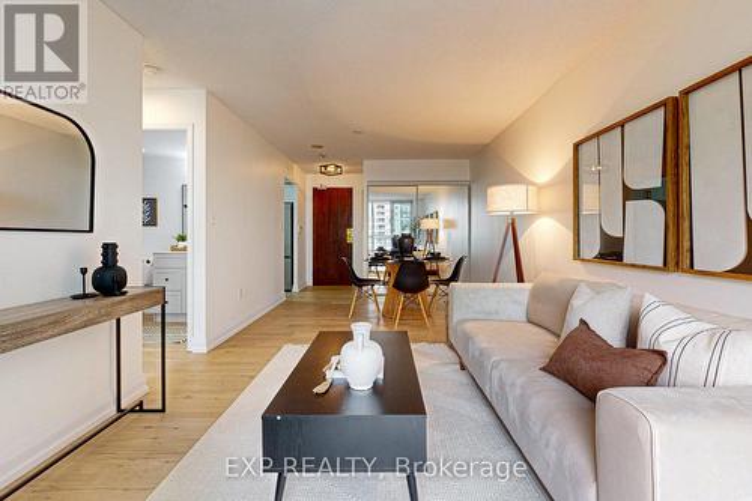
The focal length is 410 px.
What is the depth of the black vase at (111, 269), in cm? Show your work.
Edges: (109, 242), (109, 296)
True span ≈ 29.2 cm
Apparent span = 296 - 242 = 54 px
Depth = focal length × true span / apparent span = 410 × 29.2 / 54 = 221.7 cm
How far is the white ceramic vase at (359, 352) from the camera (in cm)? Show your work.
Edges: (362, 321), (361, 391)
True span ≈ 27.5 cm
Apparent span = √((362 - 361)² + (391 - 321)²) = 70 px
Depth = focal length × true span / apparent span = 410 × 27.5 / 70 = 161.1 cm
